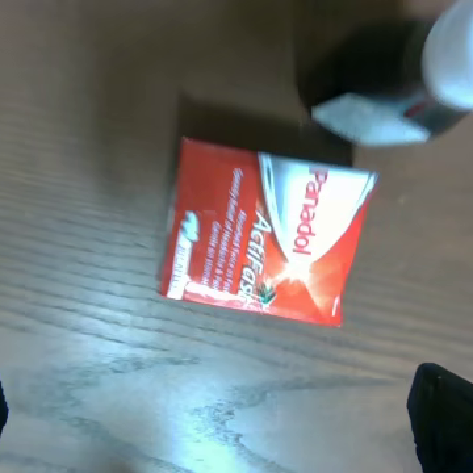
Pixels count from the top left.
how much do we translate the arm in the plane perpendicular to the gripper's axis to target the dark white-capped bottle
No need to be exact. Jog 6 cm to the right and 6 cm up.
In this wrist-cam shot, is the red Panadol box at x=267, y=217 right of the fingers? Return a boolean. true
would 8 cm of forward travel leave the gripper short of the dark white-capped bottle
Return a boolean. false
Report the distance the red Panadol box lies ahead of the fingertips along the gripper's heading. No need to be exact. About 10 cm along the axis.
